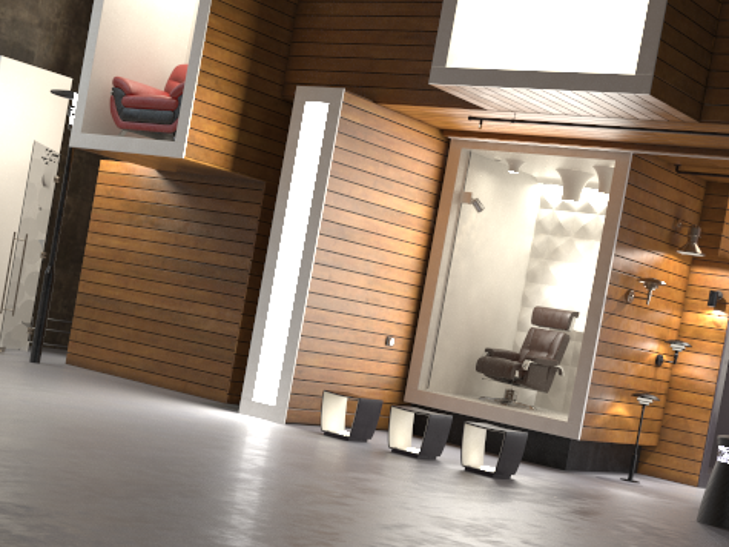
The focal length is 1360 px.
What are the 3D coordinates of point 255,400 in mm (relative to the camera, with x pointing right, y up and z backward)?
(-1009, -1174, -12546)

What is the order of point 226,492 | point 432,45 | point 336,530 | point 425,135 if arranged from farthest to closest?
point 425,135 → point 432,45 → point 226,492 → point 336,530

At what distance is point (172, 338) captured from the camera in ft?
45.8

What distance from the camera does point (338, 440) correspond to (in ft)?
38.4

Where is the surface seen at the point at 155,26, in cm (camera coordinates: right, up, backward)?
(-213, 250, -1407)

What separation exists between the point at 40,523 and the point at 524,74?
248 inches

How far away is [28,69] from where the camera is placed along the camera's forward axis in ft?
50.8

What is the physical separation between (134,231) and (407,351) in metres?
3.24

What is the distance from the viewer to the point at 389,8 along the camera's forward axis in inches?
506

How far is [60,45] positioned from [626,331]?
7984 mm

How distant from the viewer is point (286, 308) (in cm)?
1247

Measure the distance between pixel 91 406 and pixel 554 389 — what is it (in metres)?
5.65

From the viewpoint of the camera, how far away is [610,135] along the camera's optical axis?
40.0 ft

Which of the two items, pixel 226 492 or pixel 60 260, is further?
pixel 60 260

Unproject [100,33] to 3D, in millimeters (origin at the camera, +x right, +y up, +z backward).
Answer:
(-2587, 2346, -13517)

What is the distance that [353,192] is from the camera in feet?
41.7

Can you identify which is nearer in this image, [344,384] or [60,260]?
[344,384]

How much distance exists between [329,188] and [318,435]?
2.27 m

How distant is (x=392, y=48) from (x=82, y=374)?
15.0ft

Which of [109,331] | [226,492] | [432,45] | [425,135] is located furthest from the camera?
[109,331]

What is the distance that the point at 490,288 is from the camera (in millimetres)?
14415

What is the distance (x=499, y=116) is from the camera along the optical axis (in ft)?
40.1
